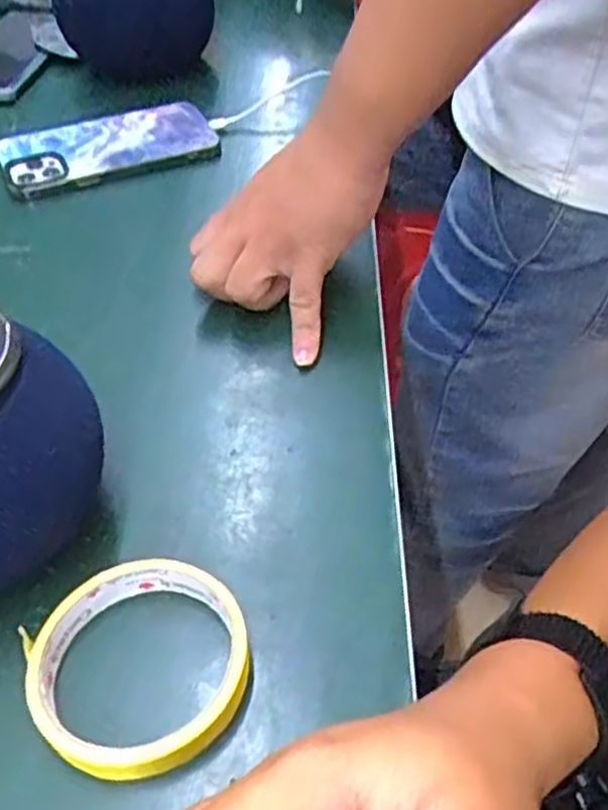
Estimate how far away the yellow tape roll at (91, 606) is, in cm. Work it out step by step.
Opposite edges: (25, 669), (252, 669)
Physical size parallel to the image plane ≈ 9.6 cm
Size in pixels = 252 - 25 = 227 px
Focal length ≈ 760 px
Depth = focal length * physical size / size in pixels = 760 * 9.6 / 227 = 32.1 cm
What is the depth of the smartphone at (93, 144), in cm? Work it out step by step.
Opposite edges: (2, 173), (213, 129)
Physical size parallel to the image plane ≈ 16.9 cm
Size in pixels = sqrt((213 - 2)^2 + (173 - 129)^2) = 216 px
Depth = focal length * physical size / size in pixels = 760 * 16.9 / 216 = 59.5 cm
